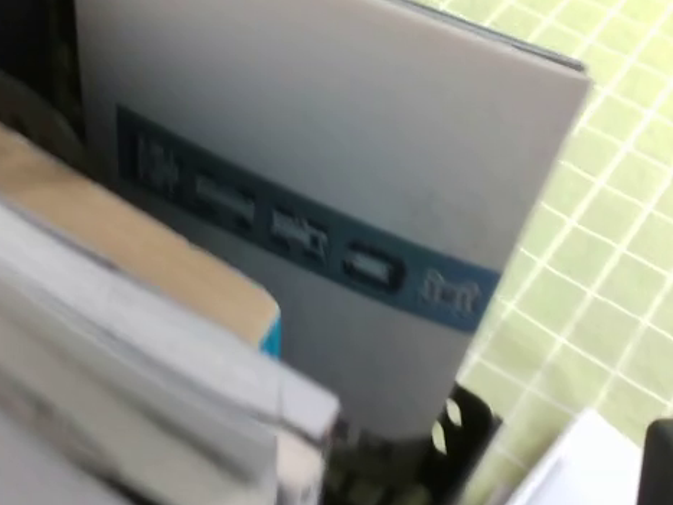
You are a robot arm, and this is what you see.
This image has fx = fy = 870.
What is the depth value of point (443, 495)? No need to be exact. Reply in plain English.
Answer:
That's 50 cm.
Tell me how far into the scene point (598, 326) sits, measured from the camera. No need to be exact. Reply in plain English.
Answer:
Approximately 61 cm.
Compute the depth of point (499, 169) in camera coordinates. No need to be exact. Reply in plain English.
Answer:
About 34 cm.
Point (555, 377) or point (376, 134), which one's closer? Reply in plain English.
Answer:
That would be point (376, 134).
